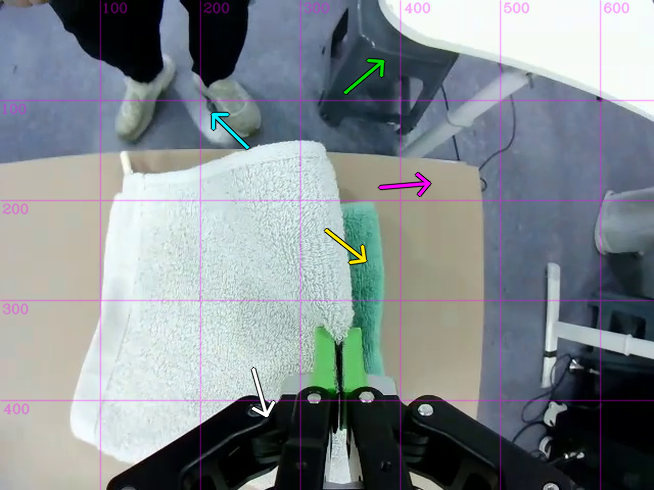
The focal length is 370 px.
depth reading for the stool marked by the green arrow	32 inches
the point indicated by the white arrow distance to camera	4 inches
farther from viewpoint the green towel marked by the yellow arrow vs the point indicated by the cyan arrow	The point indicated by the cyan arrow
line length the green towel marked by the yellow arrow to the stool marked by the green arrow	29 inches
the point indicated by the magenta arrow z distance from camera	11 inches
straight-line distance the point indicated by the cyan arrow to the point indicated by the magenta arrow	41 inches
